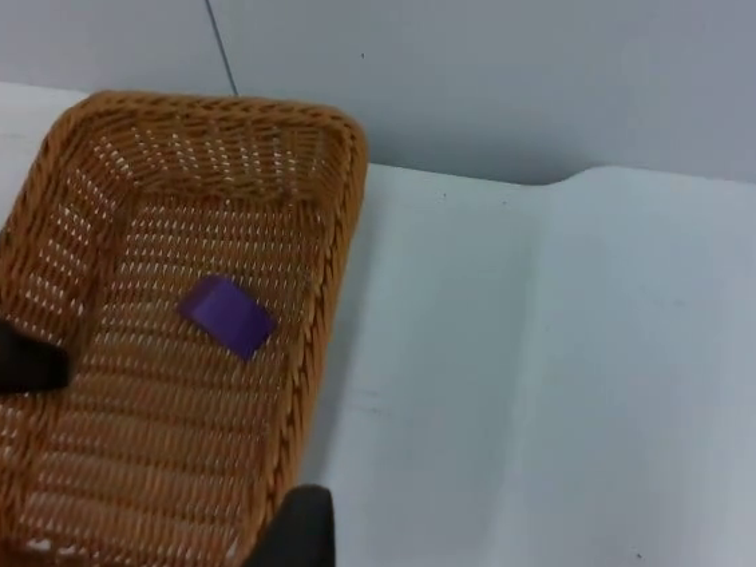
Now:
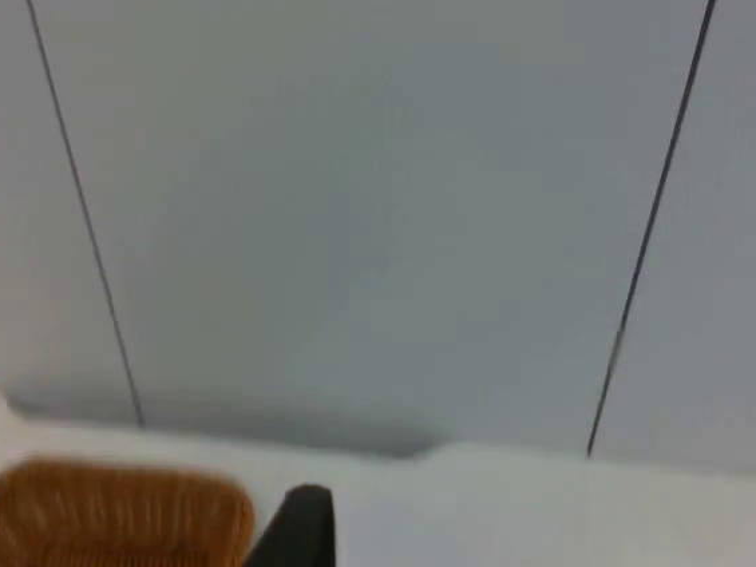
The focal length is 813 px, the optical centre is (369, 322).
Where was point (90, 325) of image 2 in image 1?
[184, 14]
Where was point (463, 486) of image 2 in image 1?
[607, 217]
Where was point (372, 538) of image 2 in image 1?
[498, 270]
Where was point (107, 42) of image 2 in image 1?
out of view
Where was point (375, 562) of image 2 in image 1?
[500, 296]
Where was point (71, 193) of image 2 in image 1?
out of view
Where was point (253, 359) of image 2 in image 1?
[370, 60]
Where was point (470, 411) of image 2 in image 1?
[625, 129]
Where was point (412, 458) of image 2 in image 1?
[549, 183]
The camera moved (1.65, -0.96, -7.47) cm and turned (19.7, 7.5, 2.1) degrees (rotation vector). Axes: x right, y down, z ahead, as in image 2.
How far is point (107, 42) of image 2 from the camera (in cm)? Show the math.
Same point in image 1: out of view, so can't triangulate
Depth ~ 51.8 cm
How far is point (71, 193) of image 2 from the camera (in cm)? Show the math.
Same point in image 1: out of view, so can't triangulate
Depth ~ 60.1 cm
